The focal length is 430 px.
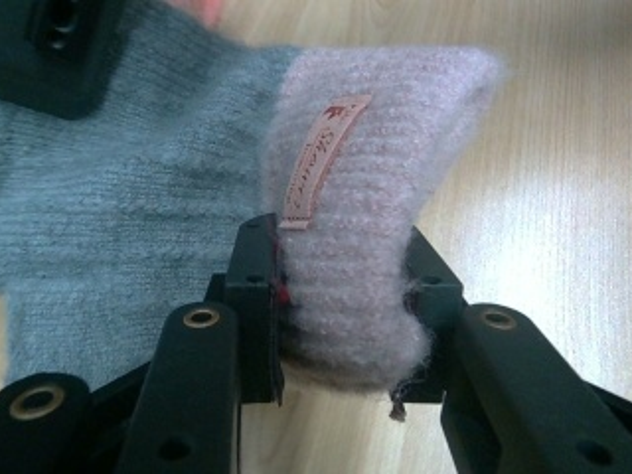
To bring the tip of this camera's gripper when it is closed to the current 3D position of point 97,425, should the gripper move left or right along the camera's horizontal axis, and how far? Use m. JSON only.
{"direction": "left", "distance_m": 0.033}

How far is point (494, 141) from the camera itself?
0.204 metres

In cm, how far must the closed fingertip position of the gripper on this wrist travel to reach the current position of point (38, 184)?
9.6

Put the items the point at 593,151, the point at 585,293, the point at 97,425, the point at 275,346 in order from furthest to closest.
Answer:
the point at 593,151 → the point at 585,293 → the point at 275,346 → the point at 97,425

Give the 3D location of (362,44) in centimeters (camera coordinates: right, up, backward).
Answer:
(2.5, 10.4, -23.4)

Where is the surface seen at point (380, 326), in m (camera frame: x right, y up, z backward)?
(0.012, -0.017, -0.080)

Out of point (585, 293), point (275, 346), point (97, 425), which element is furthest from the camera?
point (585, 293)

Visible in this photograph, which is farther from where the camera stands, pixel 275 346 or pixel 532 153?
pixel 532 153

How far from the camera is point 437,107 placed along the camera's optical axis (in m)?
0.094

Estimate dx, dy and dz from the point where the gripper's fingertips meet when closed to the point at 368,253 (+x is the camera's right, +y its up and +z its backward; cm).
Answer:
(0.9, 0.4, 3.0)

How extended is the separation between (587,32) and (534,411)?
23.6 centimetres

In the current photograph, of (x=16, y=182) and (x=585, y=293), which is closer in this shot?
(x=16, y=182)

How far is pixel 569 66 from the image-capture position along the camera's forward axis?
0.712 feet

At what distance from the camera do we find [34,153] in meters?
0.136

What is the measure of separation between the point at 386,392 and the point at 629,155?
0.581 feet

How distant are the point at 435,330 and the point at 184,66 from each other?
0.441ft

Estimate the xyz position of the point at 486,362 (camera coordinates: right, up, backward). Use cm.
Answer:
(2.5, -1.8, -6.5)

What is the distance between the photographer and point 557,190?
0.192 meters

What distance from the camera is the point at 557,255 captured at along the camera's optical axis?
0.594 ft

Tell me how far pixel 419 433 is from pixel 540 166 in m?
0.126

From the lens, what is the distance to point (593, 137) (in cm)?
20.1

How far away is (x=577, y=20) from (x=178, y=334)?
0.256 m

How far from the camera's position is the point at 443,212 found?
193 millimetres

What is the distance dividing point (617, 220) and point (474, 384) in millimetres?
158

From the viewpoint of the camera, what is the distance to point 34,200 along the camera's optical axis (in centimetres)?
12.8

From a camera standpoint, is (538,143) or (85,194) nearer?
(85,194)

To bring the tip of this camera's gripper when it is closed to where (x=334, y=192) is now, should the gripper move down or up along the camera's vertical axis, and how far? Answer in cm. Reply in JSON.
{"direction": "up", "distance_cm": 1.7}
